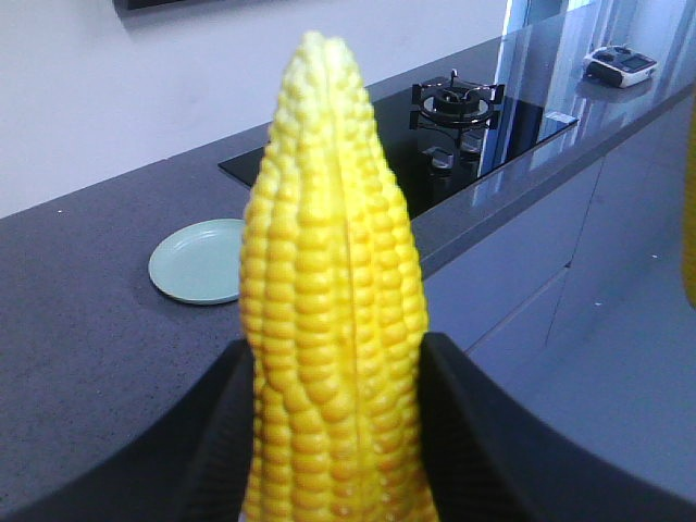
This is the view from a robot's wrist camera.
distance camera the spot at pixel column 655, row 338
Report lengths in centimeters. Roughly 173 centimeters.
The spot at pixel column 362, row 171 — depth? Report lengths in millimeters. Roughly 112 millimeters.
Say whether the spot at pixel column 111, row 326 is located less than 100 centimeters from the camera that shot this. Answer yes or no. Yes.
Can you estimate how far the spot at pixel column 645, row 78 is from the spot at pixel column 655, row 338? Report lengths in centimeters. Roughly 86 centimeters.
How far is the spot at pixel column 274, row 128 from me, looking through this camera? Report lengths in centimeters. Roughly 11 centimeters.
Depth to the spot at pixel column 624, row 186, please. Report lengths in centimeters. Roughly 135 centimeters.
